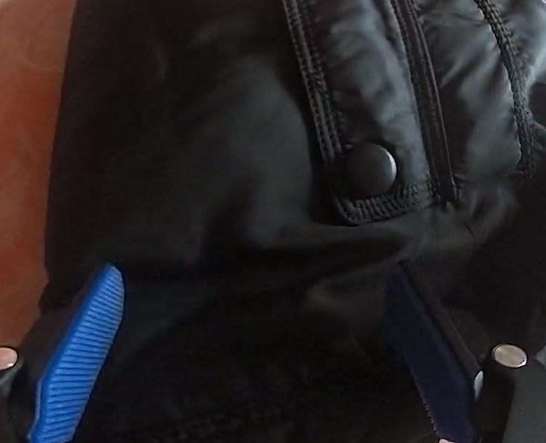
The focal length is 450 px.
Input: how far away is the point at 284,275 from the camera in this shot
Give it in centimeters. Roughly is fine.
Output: approximately 14 centimeters
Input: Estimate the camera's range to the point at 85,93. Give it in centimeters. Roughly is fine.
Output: approximately 15 centimeters
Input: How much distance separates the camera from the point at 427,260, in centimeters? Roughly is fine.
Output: approximately 14 centimeters
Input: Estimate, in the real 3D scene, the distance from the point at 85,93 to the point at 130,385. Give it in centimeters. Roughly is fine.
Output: approximately 10 centimeters
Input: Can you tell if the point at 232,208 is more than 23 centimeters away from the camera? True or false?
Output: false
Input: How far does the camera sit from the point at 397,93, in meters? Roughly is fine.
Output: approximately 0.14 meters
